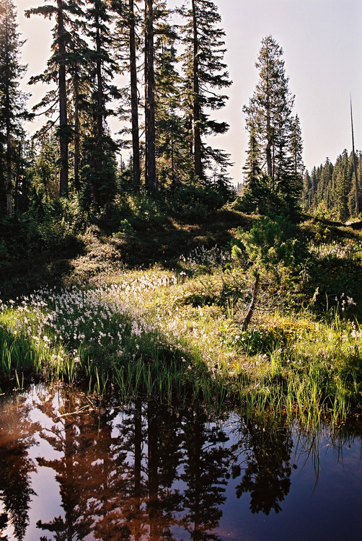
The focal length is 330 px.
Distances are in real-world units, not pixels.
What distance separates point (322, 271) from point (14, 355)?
7289 mm

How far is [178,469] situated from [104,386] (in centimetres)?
208

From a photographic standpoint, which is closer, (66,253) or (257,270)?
(257,270)

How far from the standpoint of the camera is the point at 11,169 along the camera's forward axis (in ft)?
89.4

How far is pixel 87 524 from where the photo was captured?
2480mm

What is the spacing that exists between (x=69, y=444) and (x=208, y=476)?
58.8 inches

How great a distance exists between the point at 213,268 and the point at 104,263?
15.3ft

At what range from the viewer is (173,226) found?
16688 mm

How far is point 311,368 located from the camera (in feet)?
14.6

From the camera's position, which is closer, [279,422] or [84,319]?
[279,422]

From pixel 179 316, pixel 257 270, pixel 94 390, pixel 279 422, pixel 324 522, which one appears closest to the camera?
pixel 324 522

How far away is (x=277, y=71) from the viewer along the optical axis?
3275 centimetres

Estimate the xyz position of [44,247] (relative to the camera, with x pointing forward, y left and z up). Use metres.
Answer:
(15.80, 6.47, 1.11)

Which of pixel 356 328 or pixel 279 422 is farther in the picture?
pixel 356 328

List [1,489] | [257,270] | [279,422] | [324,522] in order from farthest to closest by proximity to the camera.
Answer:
1. [257,270]
2. [279,422]
3. [1,489]
4. [324,522]

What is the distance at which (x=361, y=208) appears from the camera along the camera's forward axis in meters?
60.2

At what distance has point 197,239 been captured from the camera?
576 inches

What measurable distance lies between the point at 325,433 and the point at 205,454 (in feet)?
4.38

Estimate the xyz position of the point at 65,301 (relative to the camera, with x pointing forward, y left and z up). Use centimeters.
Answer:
(805, 277, -74)

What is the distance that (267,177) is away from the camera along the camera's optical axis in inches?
866

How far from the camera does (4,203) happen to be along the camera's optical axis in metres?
36.7

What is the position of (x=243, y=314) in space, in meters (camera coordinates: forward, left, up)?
(6.45, -1.21, -0.86)

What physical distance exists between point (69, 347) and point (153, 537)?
4.31m
